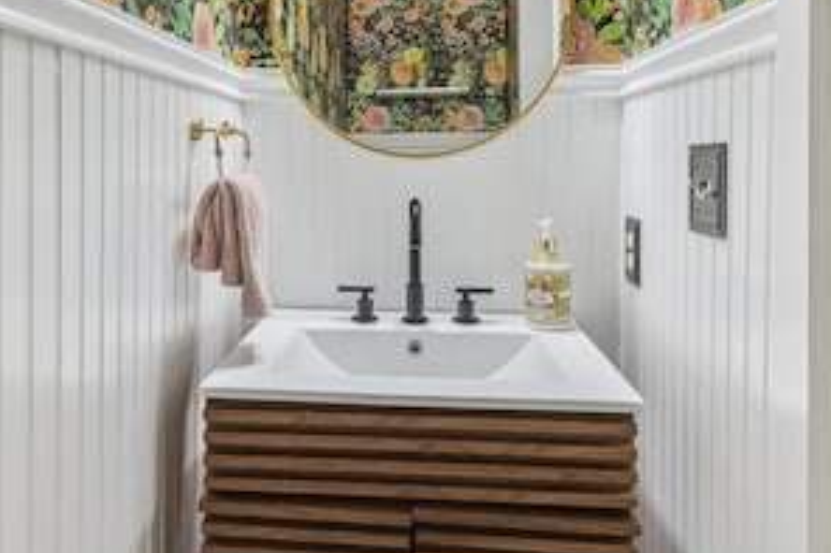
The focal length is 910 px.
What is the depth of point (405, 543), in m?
1.23
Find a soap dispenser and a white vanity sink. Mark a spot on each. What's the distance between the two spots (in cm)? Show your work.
Soap dispenser: pixel (546, 284), depth ≈ 156.5 cm
White vanity sink: pixel (422, 366), depth ≈ 154.6 cm
Offset in the image plane ≈ 25.3 cm
Depth offset = 156.5 − 154.6 = 1.9 cm
Distance = √(offset in the image plane² + depth offset²) = √(25.3² + 1.9²) = 25.4 cm
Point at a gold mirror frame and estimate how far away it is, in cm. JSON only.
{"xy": [442, 51], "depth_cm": 169.4}
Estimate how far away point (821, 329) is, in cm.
87.0
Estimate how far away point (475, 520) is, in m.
1.22
